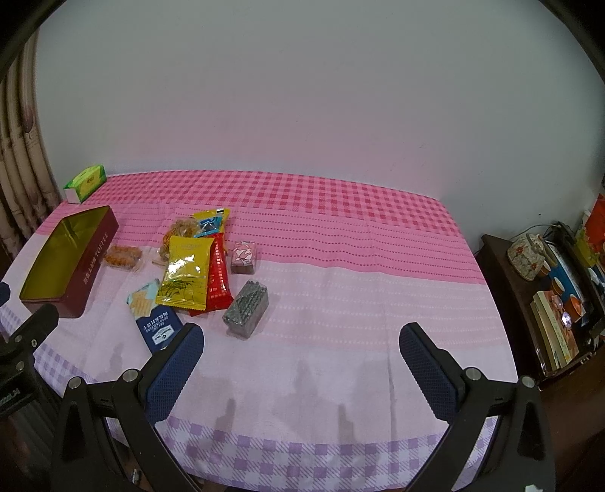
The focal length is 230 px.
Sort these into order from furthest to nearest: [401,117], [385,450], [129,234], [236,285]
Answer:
[401,117], [129,234], [236,285], [385,450]

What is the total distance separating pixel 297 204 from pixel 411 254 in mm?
240

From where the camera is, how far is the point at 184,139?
49.6 centimetres

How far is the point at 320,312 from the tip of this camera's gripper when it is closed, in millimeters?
168

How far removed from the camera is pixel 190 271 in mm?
269

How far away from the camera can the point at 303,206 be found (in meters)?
0.456

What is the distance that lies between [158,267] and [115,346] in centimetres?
14.5

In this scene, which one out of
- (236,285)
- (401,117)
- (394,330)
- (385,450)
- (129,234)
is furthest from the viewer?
(401,117)

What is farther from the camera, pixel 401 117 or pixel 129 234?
pixel 401 117

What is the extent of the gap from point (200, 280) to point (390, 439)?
28.7 centimetres

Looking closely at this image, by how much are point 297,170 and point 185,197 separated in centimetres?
27.2

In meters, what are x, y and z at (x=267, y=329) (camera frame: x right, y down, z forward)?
(-0.042, 0.085, 0.269)

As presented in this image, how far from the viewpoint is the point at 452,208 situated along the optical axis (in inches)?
22.03

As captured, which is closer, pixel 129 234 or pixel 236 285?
pixel 236 285

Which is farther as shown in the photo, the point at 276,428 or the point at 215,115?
the point at 215,115

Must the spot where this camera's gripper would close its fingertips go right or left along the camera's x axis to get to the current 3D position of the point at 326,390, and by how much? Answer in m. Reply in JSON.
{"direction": "right", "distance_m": 0.025}

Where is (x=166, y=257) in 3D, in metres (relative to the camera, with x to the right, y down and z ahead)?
(-0.213, 0.000, 0.322)

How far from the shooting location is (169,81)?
37.7cm

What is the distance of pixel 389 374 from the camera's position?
0.774 feet

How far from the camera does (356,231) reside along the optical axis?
0.414 m

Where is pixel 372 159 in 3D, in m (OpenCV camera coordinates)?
(0.168, -0.233, 0.507)

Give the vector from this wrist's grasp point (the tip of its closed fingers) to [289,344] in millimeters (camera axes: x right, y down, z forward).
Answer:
(-16, 64, 129)

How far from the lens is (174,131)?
0.477 m

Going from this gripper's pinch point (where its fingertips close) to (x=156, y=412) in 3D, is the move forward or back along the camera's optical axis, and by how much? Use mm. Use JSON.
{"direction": "back", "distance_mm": 75}

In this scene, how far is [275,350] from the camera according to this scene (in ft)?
0.825

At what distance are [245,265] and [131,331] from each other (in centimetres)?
18.8

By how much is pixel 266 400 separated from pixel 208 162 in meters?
0.558
